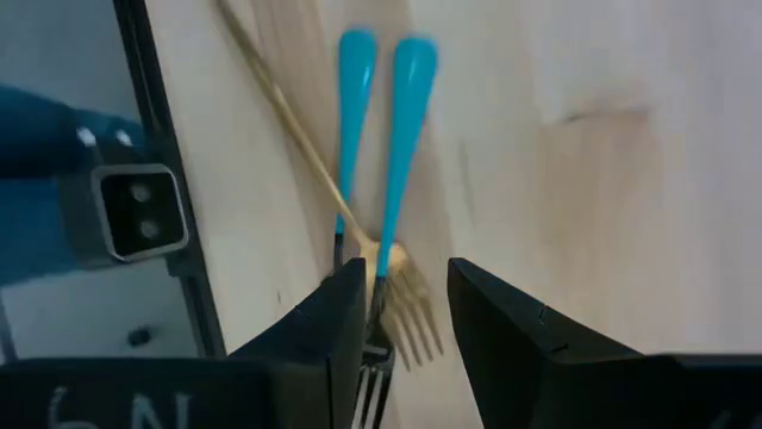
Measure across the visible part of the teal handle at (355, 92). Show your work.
True size: about 7.8 cm
Edges: (350, 196), (359, 30)
Size in the image = sqrt((359 - 350)^2 + (196 - 30)^2) = 166 px
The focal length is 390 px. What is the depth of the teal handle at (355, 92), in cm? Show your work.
Depth = focal length * true size / size in the image = 390 * 7.8 / 166 = 18.3 cm
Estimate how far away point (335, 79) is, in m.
0.189
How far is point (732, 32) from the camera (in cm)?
14.7
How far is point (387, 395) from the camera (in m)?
0.203
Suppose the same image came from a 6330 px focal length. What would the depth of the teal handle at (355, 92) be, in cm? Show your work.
Depth = focal length * true size / size in the image = 6330 * 7.8 / 166 = 297.4 cm
